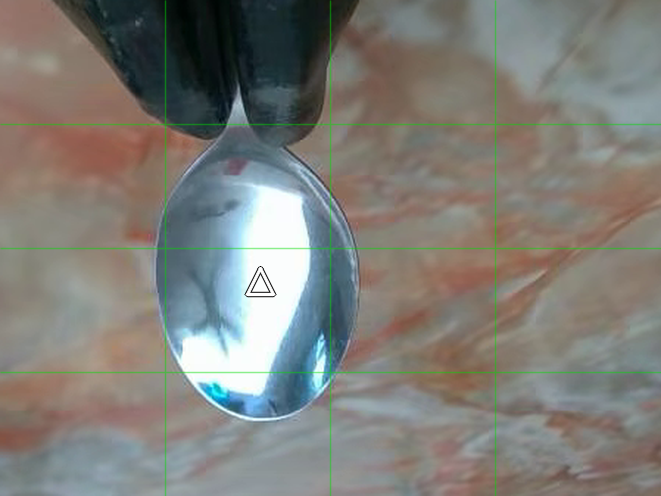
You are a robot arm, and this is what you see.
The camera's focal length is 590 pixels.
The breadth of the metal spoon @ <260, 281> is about 4.8 cm.
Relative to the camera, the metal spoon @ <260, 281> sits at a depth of 11.8 cm.
